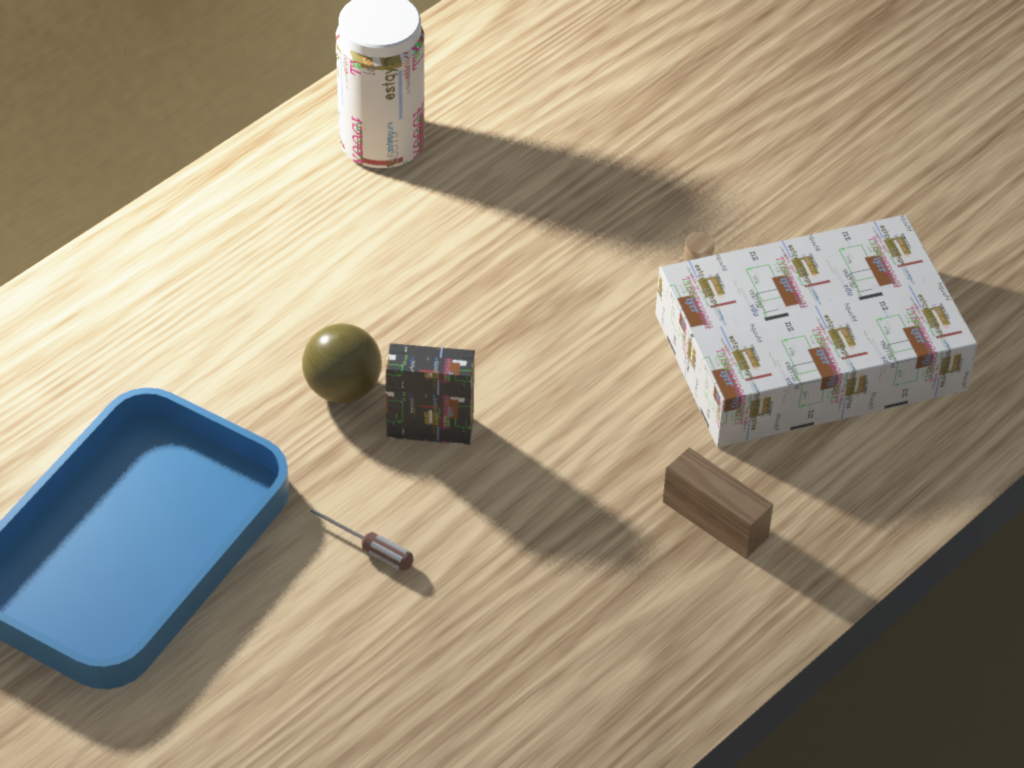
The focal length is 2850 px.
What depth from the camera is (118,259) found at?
2488 mm

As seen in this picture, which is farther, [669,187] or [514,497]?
[669,187]

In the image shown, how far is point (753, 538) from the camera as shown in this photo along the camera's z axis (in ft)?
7.46

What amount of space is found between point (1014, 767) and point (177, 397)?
840 mm

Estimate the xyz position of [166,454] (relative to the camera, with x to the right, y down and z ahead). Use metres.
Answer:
(-0.284, 0.058, 2.340)

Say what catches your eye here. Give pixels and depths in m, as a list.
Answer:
- tray [132, 534]: 2.285 m
- box [429, 393]: 2.312 m

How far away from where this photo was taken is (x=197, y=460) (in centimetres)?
233.7

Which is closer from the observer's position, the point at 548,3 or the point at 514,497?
the point at 514,497

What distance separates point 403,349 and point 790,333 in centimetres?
32.4

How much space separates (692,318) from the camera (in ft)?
7.79

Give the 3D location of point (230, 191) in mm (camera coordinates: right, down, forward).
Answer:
(-252, -172, 2546)

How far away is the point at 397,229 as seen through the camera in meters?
2.52

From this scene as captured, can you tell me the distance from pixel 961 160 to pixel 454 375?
0.58m

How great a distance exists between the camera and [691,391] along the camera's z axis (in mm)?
2400

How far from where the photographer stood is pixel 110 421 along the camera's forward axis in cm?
234.0

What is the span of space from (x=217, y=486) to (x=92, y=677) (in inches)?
8.47

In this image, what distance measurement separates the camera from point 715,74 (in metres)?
2.66
